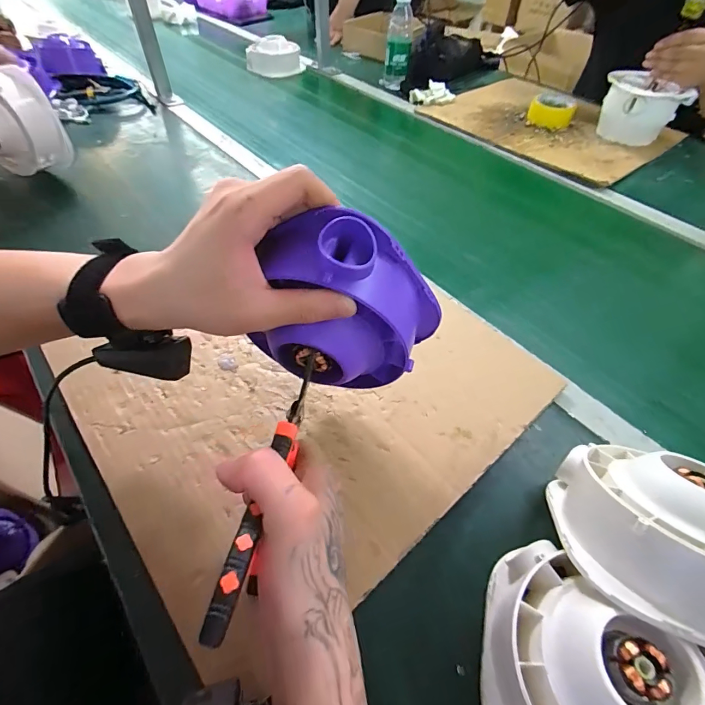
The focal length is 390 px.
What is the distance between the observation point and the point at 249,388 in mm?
390

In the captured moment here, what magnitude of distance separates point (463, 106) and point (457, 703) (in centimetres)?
109.4

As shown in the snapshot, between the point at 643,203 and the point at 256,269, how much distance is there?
75.8 centimetres

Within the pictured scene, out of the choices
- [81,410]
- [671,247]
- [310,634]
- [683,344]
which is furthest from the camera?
[671,247]

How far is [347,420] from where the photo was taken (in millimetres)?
367

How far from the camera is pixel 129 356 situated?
0.975 ft

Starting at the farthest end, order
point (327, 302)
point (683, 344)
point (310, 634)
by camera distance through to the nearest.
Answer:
point (683, 344) → point (327, 302) → point (310, 634)

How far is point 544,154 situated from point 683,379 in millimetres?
539

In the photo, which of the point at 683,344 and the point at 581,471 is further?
the point at 683,344

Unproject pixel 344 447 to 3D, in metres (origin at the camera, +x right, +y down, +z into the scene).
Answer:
(-0.008, 0.085, 0.351)

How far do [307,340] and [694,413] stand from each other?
43.5 cm

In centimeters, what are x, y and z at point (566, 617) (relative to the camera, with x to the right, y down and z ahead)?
(12.9, 16.0, 23.6)

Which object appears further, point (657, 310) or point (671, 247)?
point (671, 247)

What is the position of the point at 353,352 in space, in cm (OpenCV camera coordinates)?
(0.1, 0.0, 26.0)

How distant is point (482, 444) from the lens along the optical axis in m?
0.355

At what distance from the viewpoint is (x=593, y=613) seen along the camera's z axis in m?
0.229

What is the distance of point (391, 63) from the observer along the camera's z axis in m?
0.966

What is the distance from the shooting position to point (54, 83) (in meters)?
0.805

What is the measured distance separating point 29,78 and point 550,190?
82.1 centimetres

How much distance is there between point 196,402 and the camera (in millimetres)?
374

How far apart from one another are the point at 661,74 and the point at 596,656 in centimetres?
102.5

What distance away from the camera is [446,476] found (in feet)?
1.101

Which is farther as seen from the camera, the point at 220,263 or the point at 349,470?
the point at 349,470
